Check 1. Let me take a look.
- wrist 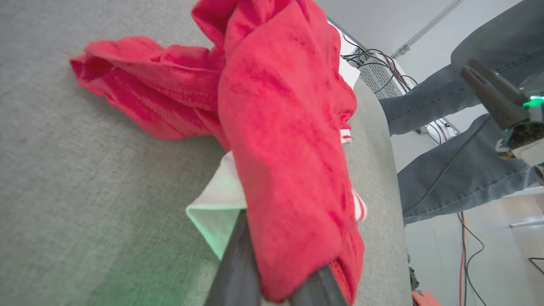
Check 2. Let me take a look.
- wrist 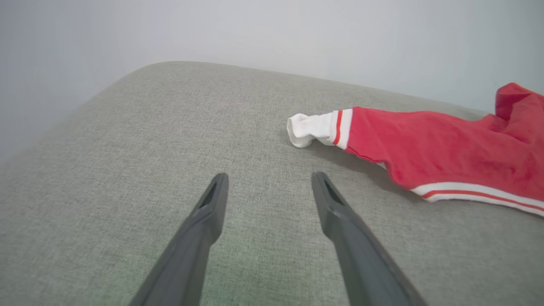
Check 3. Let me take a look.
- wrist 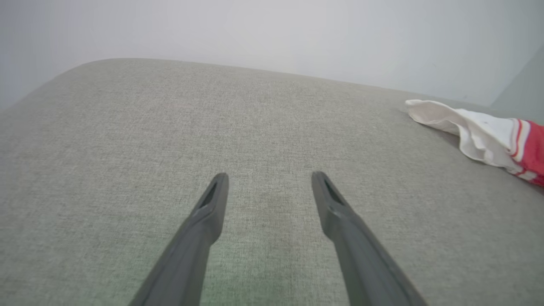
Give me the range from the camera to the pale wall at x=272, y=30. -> Estimated at 44.7 centimetres.
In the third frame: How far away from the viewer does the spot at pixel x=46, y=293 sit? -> The spot at pixel x=46, y=293 sits about 10.7 centimetres away.
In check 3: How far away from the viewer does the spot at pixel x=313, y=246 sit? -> Maybe 14.1 centimetres.
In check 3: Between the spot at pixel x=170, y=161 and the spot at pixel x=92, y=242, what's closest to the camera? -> The nearer one is the spot at pixel x=92, y=242.
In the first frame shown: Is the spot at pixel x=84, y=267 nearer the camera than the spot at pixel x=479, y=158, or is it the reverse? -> The spot at pixel x=84, y=267, it seems.
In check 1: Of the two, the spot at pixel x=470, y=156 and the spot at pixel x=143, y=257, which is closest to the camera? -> The spot at pixel x=143, y=257 is closer to the camera.
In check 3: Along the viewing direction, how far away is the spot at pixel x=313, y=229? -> The depth is 14.8 centimetres.
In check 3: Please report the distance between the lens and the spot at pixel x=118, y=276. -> That's 11.8 centimetres.
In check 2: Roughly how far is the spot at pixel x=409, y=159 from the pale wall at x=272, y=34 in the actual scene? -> Around 41.4 centimetres, point to point.
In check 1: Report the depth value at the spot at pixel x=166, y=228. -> Estimated at 10.9 centimetres.
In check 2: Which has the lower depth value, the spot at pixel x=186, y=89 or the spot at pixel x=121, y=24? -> The spot at pixel x=186, y=89 is closest.
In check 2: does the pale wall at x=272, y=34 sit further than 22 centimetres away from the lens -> yes
